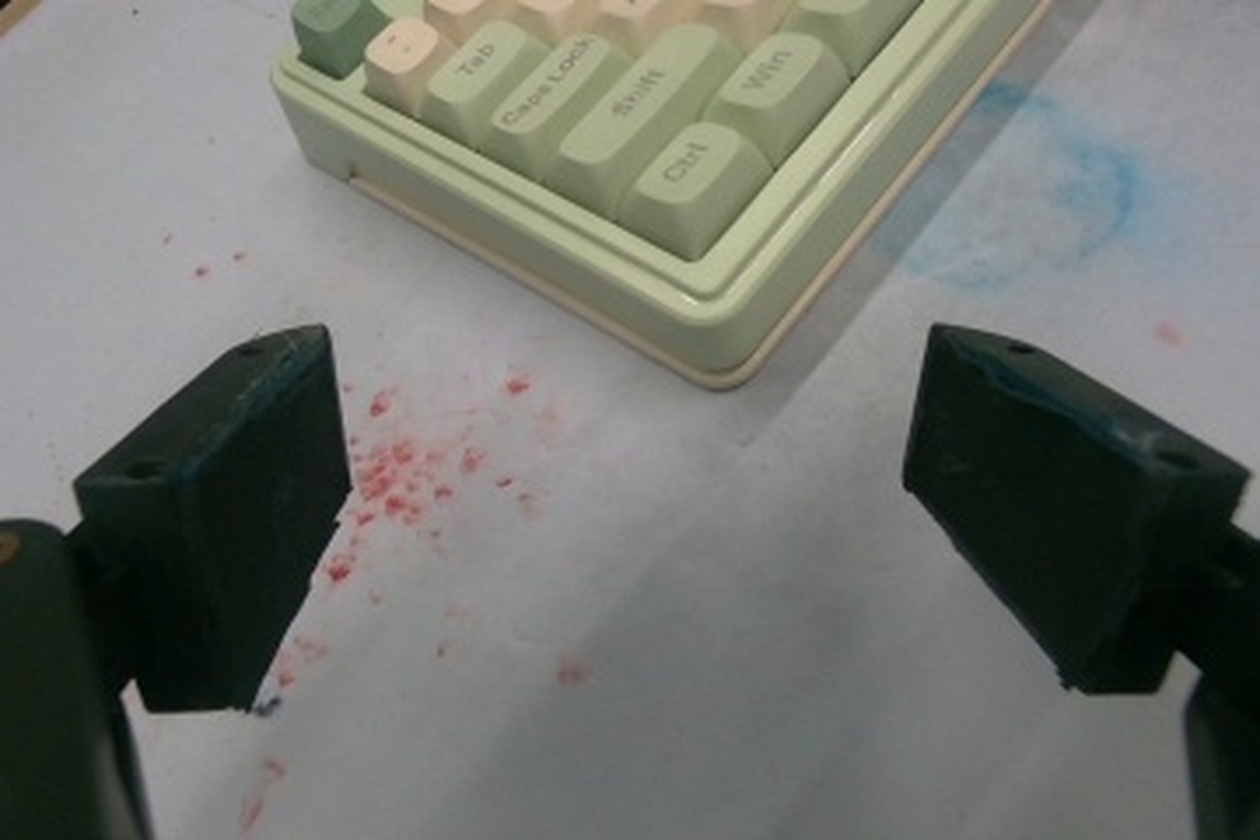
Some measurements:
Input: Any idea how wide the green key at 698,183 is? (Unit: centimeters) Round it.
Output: I'd put it at 2 cm.
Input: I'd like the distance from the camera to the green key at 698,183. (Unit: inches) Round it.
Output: The green key at 698,183 sits about 5 in away.
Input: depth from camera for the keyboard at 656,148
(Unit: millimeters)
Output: Maybe 135 mm.
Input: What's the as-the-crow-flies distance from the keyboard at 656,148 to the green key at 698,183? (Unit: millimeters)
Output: ~15 mm
